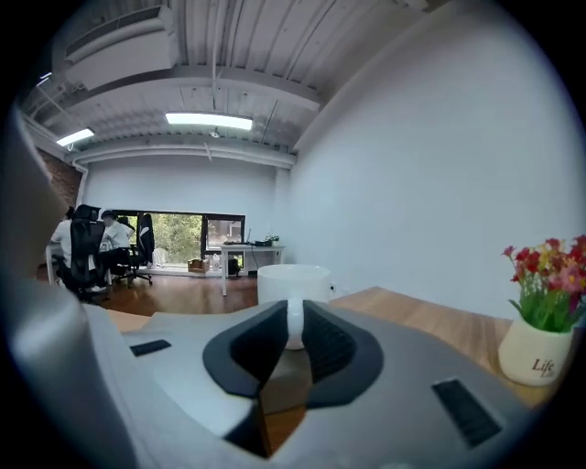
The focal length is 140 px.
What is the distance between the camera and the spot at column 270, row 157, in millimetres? 2426 millimetres
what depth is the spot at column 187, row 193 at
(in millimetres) 2423 millimetres
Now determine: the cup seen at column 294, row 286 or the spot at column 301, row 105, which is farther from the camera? the spot at column 301, row 105
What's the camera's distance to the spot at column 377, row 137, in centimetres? 89.7 centimetres
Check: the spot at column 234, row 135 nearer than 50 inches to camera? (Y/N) N
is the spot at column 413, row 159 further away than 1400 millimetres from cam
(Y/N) N
